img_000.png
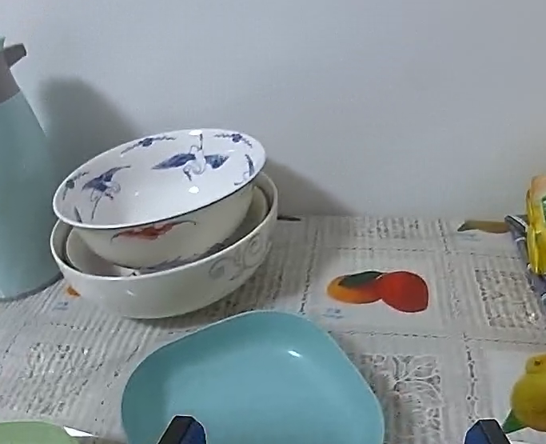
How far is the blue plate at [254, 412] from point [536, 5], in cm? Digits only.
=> 42.6
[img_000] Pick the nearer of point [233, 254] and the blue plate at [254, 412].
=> blue plate at [254, 412]
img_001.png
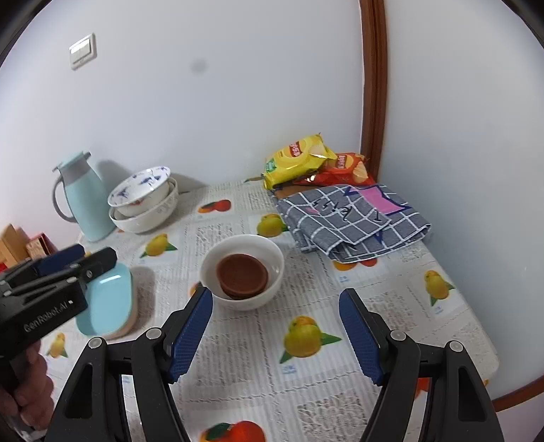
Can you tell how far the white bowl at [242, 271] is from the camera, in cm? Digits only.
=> 30.5
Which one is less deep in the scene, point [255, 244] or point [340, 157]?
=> point [255, 244]
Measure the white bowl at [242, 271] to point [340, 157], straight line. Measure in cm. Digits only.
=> 39.5
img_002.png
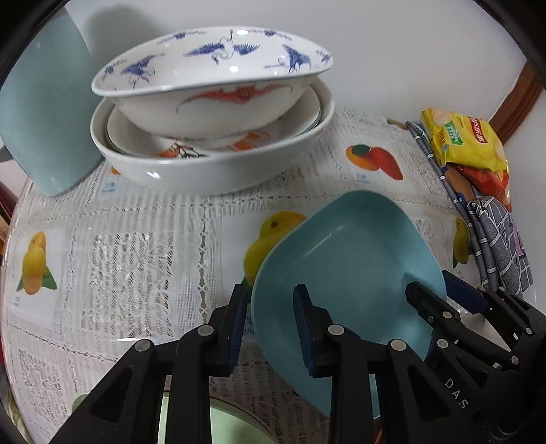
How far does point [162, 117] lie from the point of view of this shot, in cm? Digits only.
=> 8.7
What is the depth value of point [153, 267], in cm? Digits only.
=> 12.8
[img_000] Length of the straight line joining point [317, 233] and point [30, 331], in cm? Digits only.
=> 28.5
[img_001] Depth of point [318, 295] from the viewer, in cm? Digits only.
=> 31.3
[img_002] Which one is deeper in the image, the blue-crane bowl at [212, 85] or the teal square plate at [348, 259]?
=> teal square plate
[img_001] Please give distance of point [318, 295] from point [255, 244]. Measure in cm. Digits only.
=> 12.7
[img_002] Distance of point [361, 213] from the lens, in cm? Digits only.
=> 14.3
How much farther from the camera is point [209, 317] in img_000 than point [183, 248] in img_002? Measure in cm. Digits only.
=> 24.8
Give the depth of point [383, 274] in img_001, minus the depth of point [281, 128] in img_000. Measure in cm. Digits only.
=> -15.5
